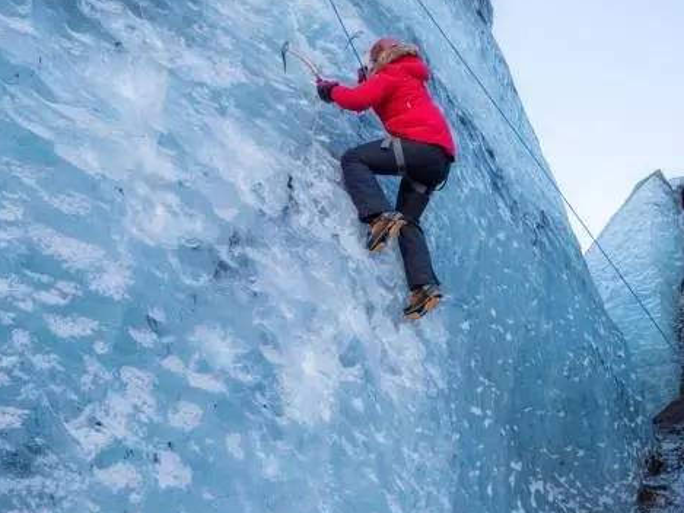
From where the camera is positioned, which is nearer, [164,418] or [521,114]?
[164,418]

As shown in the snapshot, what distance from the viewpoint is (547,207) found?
8.37m

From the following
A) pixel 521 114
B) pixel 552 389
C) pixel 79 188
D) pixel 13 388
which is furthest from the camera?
pixel 521 114

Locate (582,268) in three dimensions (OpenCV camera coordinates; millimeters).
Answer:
(2542, 130, 8392)

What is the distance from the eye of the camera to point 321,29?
5457mm

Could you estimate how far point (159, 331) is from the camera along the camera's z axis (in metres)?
3.48

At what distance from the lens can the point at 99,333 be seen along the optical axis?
3295mm

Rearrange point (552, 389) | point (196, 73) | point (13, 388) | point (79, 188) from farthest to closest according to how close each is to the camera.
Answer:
point (552, 389), point (196, 73), point (79, 188), point (13, 388)

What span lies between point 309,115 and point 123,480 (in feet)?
8.08

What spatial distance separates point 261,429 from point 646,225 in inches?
451

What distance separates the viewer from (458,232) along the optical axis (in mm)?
5774

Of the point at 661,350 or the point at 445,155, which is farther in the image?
the point at 661,350

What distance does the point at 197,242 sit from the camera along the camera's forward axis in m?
3.81

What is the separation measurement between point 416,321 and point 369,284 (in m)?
0.48

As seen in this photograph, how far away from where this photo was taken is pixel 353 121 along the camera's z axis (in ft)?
16.8

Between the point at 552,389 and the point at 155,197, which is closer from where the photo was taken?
the point at 155,197

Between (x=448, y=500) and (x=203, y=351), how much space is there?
1.72 m

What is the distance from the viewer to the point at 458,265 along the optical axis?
559 centimetres

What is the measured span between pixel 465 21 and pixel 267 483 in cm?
662

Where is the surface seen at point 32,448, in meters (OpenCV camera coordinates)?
(-1.02, 0.65, 2.93)

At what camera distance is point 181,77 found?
4.30 meters

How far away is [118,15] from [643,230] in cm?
1113

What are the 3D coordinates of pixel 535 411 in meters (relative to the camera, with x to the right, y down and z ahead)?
(1.46, 1.18, 6.04)
